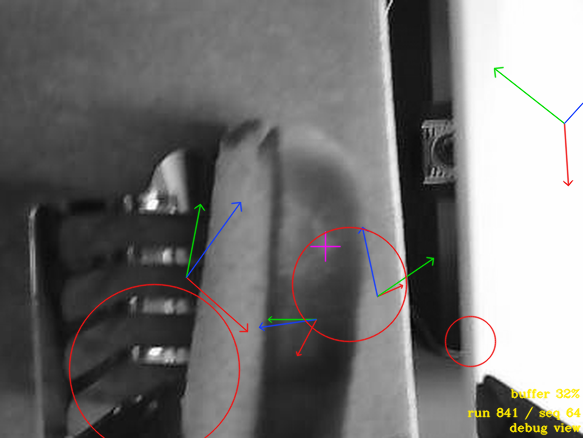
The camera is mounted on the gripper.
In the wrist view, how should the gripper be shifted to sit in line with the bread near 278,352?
1.0 centimeters left; 0.5 centimeters up
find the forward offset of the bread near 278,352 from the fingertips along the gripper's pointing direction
1.0 centimeters
